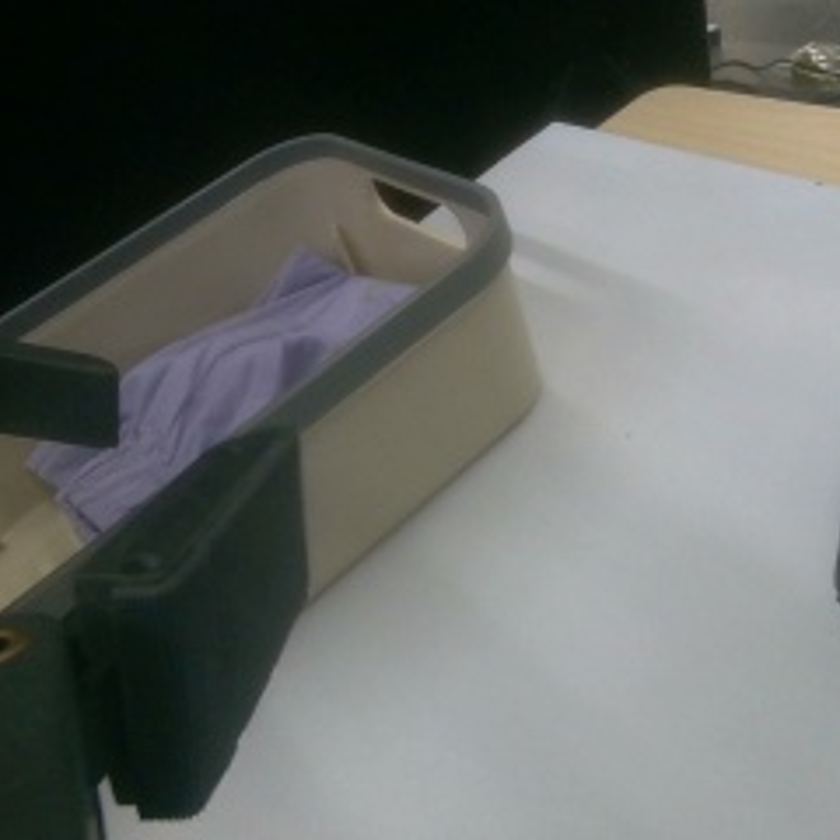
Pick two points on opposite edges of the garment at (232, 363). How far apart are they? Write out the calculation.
True size: about 18.7 cm
Endpoints: (56, 497), (352, 273)
Size in pixels = sqrt((352 - 56)^2 + (497 - 273)^2) = 371 px
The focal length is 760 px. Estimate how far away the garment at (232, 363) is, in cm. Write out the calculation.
Depth = focal length * true size / size in pixels = 760 * 18.7 / 371 = 38.3 cm
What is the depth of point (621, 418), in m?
0.314
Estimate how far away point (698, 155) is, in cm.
43.4
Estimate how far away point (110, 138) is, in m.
0.775
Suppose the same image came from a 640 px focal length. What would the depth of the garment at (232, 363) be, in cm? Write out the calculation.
Depth = focal length * true size / size in pixels = 640 * 18.7 / 371 = 32.3 cm
